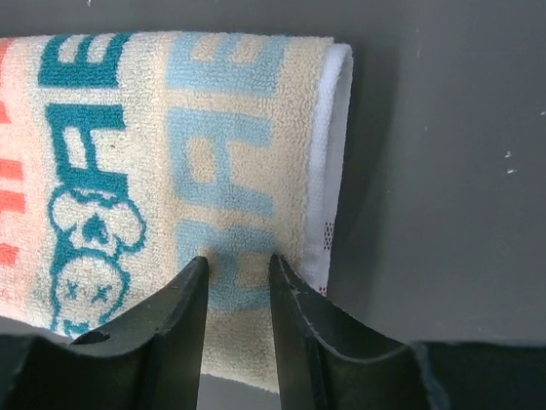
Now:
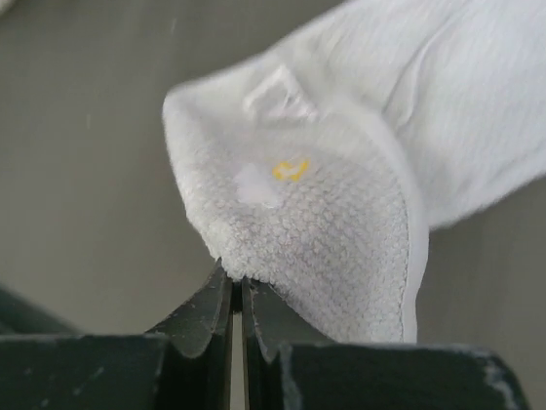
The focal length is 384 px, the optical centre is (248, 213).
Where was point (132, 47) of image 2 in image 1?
out of view
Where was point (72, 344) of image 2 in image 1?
on the gripper
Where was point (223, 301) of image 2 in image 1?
on the gripper
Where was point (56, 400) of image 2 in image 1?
on the gripper
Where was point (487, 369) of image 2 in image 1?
on the gripper
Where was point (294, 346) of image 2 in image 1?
on the gripper
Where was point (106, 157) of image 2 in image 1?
out of view
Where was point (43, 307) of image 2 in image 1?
out of view
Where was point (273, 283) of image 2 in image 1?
moved
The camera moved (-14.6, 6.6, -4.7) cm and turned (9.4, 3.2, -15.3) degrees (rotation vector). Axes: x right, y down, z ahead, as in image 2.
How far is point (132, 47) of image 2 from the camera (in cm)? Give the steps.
In image 1: out of view, so can't triangulate
Estimated depth ≈ 28.6 cm
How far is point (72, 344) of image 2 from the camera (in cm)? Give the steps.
In image 1: it moves with the camera, so can't triangulate
Estimated depth ≈ 3.4 cm
